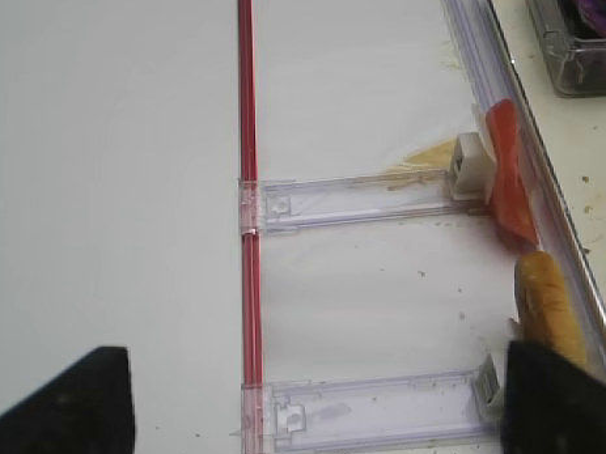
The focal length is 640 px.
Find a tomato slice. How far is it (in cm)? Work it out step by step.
Location: (509, 199)
Opposite edges: (493, 105), (515, 234)
Size in the image = sqrt((515 - 493)**2 + (234 - 105)**2) = 131 px
Physical size ~ 7.7 cm
Depth = focal length * physical size / size in the image = 640 * 7.7 / 131 = 37.6 cm
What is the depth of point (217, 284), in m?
0.378
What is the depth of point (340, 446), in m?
0.323
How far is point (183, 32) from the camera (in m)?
0.508
